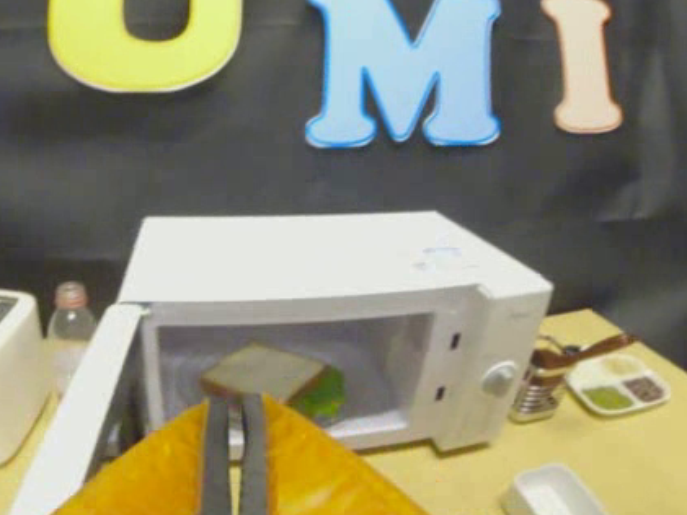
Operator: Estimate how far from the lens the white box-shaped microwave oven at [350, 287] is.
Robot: around 50.2 cm
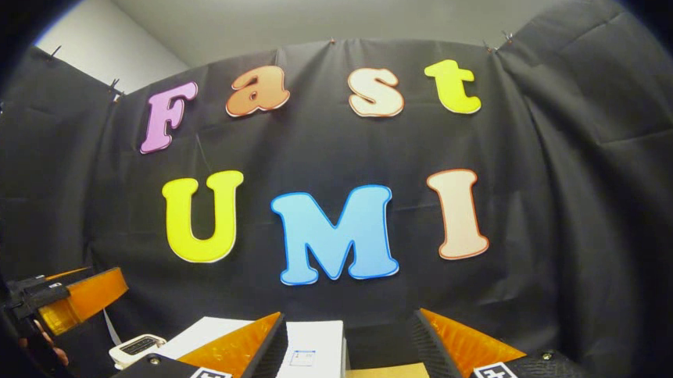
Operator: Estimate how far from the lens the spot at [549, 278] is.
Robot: around 55.0 cm
